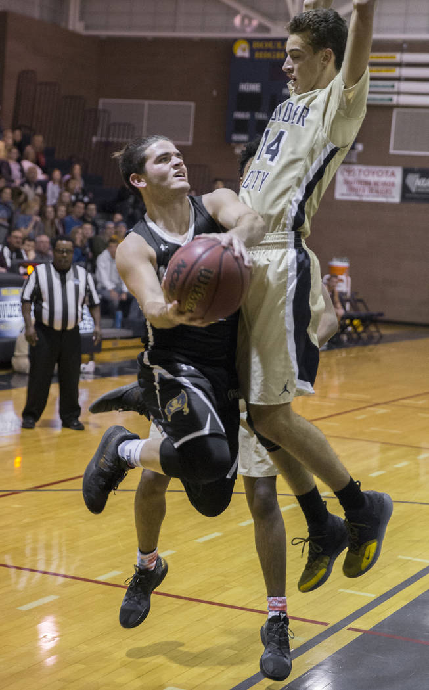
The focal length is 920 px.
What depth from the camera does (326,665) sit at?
3.56 metres

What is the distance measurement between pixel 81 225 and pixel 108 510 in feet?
30.8

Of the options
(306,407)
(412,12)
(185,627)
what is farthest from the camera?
(412,12)

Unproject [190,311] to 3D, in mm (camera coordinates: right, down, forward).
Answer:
(-74, -104, 2816)

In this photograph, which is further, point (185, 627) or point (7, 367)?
point (7, 367)

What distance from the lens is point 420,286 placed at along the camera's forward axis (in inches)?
779

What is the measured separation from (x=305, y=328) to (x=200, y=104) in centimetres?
1851

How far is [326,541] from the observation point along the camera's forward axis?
3.62 metres

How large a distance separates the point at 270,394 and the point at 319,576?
0.83 metres

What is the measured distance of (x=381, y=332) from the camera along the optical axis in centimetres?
1825

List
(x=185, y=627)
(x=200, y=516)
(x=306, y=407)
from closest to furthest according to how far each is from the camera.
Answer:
1. (x=185, y=627)
2. (x=200, y=516)
3. (x=306, y=407)

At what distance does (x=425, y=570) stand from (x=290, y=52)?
279 centimetres

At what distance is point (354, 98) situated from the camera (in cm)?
311

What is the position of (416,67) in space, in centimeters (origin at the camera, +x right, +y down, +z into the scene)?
(422, -580, 1923)

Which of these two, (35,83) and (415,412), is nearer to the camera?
(415,412)

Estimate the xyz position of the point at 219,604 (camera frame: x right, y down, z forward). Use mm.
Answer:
(24, 1189, 4223)

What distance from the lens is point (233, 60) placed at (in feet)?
65.7

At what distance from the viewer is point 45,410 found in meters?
8.79

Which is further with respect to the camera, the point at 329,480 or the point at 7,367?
the point at 7,367

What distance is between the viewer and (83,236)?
13.6m

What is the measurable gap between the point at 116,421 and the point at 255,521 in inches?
197

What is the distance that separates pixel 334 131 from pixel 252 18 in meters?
17.8

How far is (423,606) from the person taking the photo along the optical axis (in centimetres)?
425
